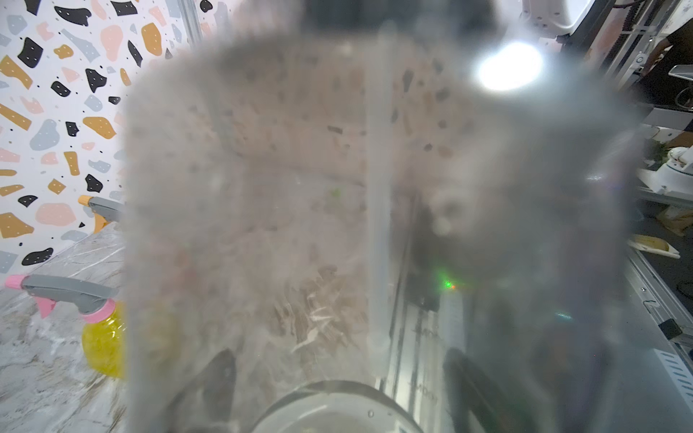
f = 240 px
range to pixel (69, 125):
52 cm
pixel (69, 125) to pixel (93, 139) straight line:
5 cm
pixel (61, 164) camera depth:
52 cm
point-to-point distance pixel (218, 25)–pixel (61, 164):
55 cm
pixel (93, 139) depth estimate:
56 cm
